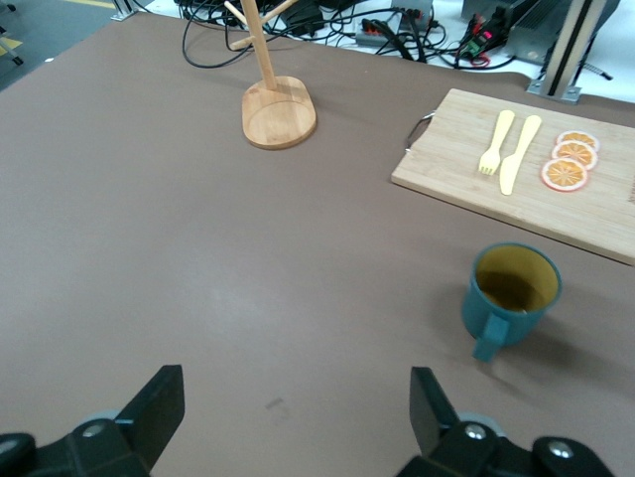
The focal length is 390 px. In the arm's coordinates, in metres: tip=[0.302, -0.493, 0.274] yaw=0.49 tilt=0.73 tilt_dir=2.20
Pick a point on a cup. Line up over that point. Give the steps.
Cup: at (511, 292)
Spot straight below the gripper: (348, 464)
Offset right in the image: about 0.203 m
Offset up in the image: about 0.167 m
Image right, in the arm's axes = (cos(yaw), sin(yaw)) = (cos(0.49), sin(0.49)) = (0.882, 0.471)
Image up, in the arm's axes = (-sin(yaw), cos(yaw)) = (-0.471, 0.882)
Move = offset right * image right + offset up * image up = 0.203 * (0.882, 0.471) + 0.167 * (-0.471, 0.882) = (0.100, 0.243) m
Goal = tip + move = (0.302, -0.493) + (0.100, 0.243) = (0.402, -0.250) m
Length of the move = sqrt(0.100^2 + 0.243^2) = 0.263 m
Lined up before moving (within 0.02 m)? 0.263 >= 0.02, so no
